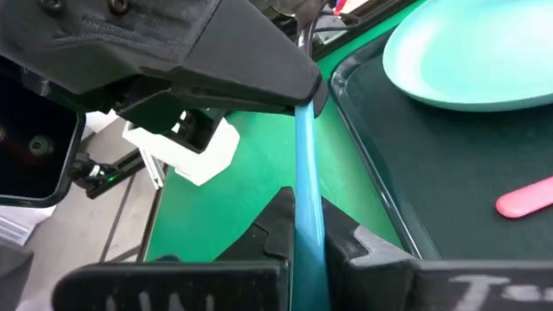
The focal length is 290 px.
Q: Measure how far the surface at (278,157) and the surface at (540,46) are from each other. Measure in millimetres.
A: Roughly 317 mm.
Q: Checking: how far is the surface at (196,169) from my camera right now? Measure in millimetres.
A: 473 mm, roughly.
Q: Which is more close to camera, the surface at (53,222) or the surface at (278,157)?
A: The surface at (278,157) is nearer the lens.
